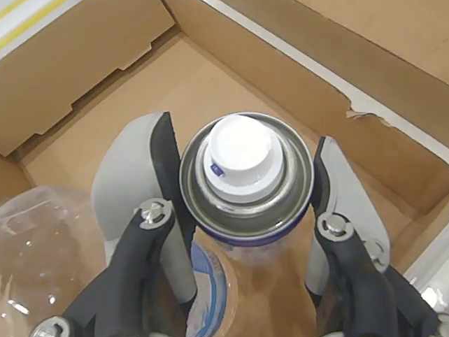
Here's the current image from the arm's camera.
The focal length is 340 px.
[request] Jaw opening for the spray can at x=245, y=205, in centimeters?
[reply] 4 centimeters
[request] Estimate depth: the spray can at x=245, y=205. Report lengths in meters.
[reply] 0.10 meters
